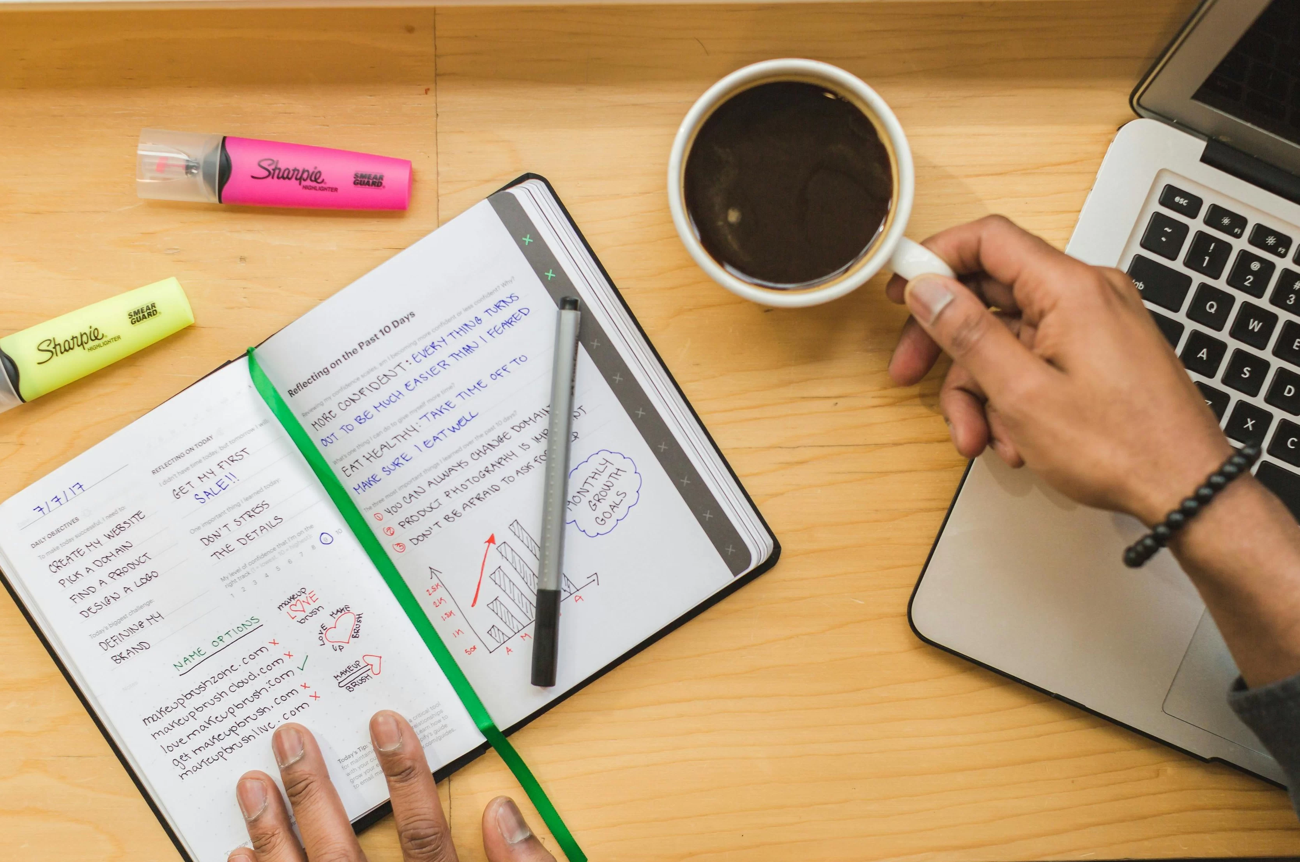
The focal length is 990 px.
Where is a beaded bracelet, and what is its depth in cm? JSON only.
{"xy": [1190, 507], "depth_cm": 37.2}
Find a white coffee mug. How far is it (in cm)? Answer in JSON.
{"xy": [900, 204], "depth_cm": 38.1}
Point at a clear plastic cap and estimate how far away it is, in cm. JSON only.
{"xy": [177, 165], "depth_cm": 43.2}
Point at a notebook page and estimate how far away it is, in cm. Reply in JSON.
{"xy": [481, 459], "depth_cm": 44.2}
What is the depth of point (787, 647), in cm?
45.1
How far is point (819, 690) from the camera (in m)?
0.45
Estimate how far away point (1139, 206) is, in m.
0.43
